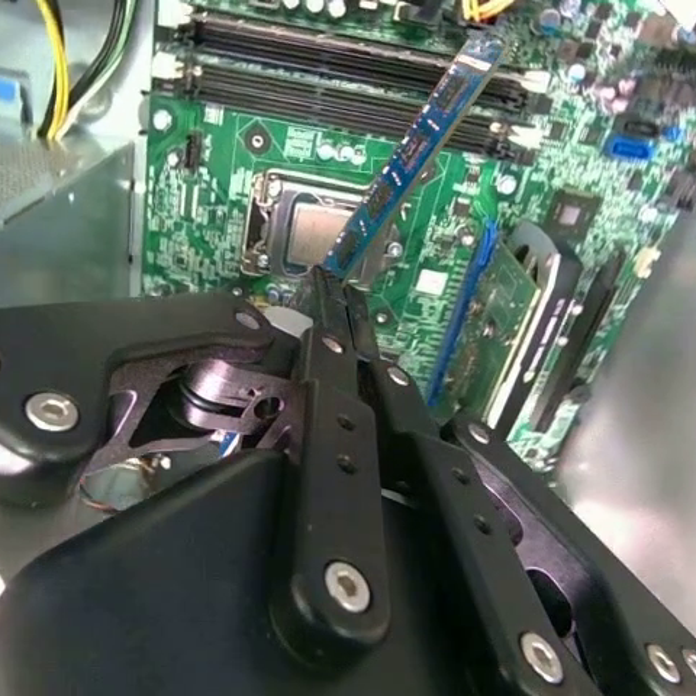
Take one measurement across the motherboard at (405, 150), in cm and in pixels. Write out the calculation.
True size ~ 24.0 cm
Edge pixels: (157, 38), (652, 262)
Apparent size = sqrt((652 - 157)**2 + (262 - 38)**2) = 543 px
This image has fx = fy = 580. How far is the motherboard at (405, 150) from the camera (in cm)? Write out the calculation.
Distance = focal length * true size / apparent size = 580 * 24.0 / 543 = 25.6 cm
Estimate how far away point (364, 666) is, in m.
0.065
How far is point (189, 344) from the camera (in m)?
0.104
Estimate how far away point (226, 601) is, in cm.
6.5
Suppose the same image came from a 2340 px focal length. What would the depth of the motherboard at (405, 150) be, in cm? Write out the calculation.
Distance = focal length * true size / apparent size = 2340 * 24.0 / 543 = 103.4 cm
